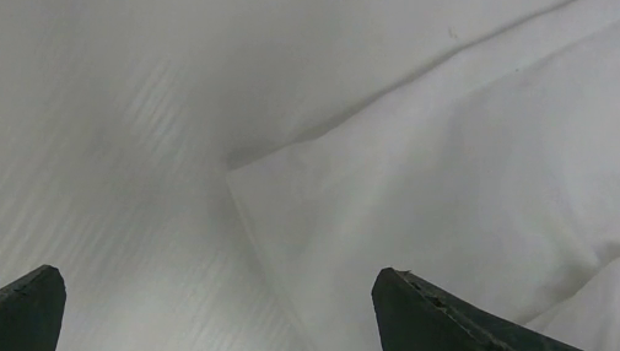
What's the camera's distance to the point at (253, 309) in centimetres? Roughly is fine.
Maybe 21cm.

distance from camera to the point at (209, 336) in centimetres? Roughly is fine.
It's about 20cm away.

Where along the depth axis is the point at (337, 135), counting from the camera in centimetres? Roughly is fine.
21cm, roughly.

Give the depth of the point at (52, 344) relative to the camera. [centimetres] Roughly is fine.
Approximately 13cm.

